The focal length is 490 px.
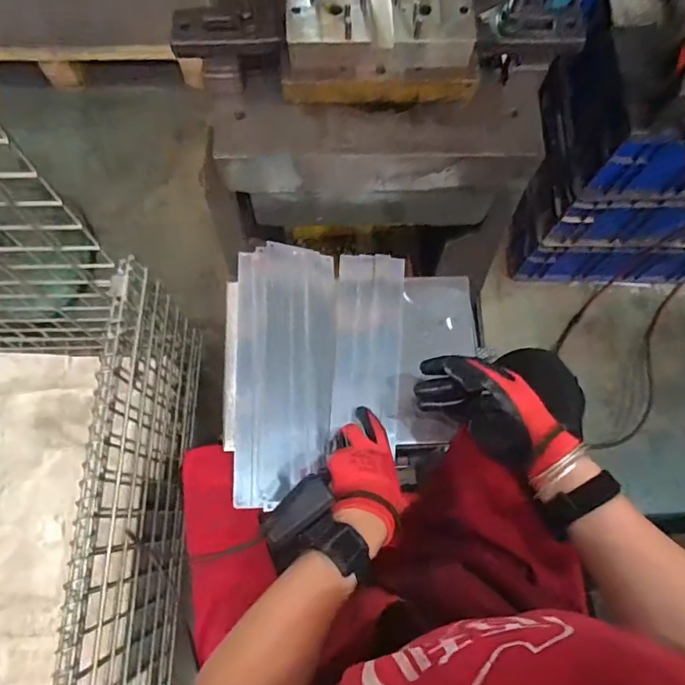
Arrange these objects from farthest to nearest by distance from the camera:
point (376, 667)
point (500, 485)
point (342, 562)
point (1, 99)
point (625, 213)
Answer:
point (1, 99)
point (625, 213)
point (500, 485)
point (342, 562)
point (376, 667)

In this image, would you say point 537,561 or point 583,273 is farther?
point 583,273

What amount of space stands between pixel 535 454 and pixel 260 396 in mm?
321

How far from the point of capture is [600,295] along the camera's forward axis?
1281 millimetres

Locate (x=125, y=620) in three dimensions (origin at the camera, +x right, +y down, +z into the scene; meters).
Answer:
(-0.316, 0.406, 0.667)

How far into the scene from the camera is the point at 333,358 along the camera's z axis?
0.62m

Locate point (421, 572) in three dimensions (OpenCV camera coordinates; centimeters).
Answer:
(8.1, 23.5, 47.2)

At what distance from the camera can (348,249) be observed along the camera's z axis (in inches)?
46.87

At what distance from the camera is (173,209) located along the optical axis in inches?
54.01

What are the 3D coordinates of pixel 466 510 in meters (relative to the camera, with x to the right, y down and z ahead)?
(0.134, 0.183, 0.510)

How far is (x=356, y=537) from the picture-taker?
412mm

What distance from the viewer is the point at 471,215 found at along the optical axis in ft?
2.30

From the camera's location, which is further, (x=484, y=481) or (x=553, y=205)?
(x=553, y=205)

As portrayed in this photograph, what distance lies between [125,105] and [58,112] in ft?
0.55

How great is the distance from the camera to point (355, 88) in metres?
0.55

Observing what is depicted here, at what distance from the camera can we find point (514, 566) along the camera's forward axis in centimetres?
44.8

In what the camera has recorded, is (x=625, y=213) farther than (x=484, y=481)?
Yes

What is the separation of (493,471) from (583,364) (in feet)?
3.15

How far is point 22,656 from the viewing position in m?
0.83

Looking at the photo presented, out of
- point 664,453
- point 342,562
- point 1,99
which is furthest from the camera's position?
point 1,99

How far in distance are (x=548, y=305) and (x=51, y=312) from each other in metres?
1.12

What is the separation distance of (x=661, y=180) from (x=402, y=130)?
0.61m

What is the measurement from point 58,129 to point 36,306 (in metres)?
0.72
